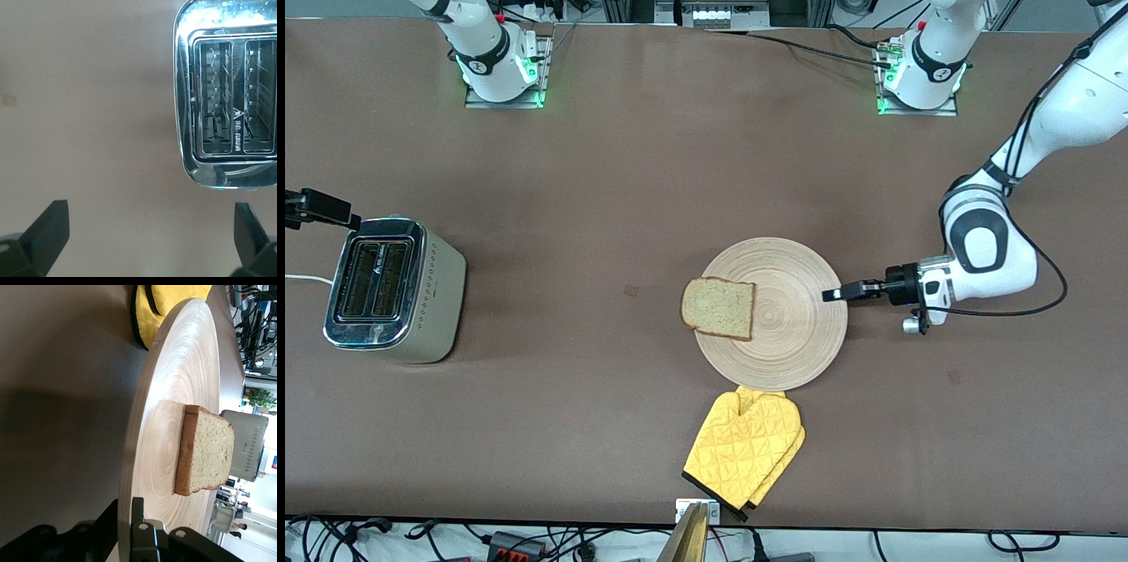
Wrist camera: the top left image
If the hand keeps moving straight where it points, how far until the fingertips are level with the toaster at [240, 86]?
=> Approx. 18.3 centimeters.
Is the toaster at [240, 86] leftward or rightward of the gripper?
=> Right!
